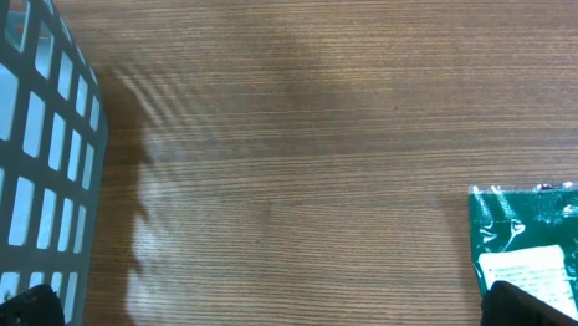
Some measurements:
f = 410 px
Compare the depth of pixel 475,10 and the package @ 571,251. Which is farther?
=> pixel 475,10
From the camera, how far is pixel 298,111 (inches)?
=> 11.8 in
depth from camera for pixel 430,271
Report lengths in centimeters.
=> 27.1 cm
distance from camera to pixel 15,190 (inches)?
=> 6.1 in
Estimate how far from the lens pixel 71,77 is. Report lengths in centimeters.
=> 20.7 cm
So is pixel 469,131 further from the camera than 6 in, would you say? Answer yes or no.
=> yes
